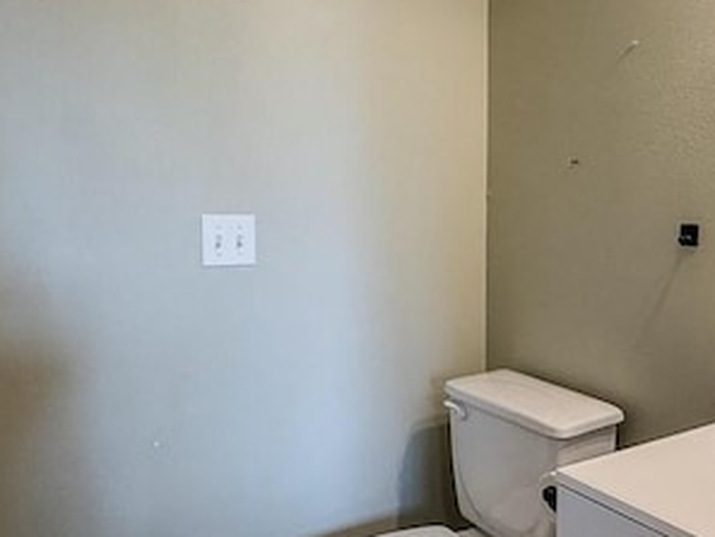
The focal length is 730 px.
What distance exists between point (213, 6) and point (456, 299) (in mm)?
927

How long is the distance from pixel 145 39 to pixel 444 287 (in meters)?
0.91

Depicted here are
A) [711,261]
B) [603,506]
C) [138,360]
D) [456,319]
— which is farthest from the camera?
[456,319]

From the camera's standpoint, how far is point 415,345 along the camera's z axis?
1.95 metres

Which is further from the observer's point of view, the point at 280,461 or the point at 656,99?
the point at 280,461

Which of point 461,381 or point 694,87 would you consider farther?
point 461,381

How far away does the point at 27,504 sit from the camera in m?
1.61

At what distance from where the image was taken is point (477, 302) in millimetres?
2032

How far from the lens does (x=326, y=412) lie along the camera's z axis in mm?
1859

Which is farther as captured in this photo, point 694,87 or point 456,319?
point 456,319

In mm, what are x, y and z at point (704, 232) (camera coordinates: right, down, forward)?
(699, -74, 1359)

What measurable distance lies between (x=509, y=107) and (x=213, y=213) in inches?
31.3

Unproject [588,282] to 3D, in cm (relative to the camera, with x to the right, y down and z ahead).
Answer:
(55, 3, 166)

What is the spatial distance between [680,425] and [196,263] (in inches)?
43.5

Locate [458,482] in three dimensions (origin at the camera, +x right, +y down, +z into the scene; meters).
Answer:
(0.26, 0.53, 1.78)

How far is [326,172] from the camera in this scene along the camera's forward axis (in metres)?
1.80

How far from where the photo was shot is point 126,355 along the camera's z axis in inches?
65.3

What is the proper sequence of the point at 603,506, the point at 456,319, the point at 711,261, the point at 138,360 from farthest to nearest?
the point at 456,319 → the point at 138,360 → the point at 711,261 → the point at 603,506

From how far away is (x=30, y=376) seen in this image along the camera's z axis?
5.22 ft

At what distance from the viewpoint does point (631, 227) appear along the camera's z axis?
153cm

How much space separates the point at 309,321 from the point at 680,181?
93 centimetres

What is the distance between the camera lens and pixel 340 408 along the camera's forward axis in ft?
6.15

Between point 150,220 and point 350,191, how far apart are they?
1.49 ft
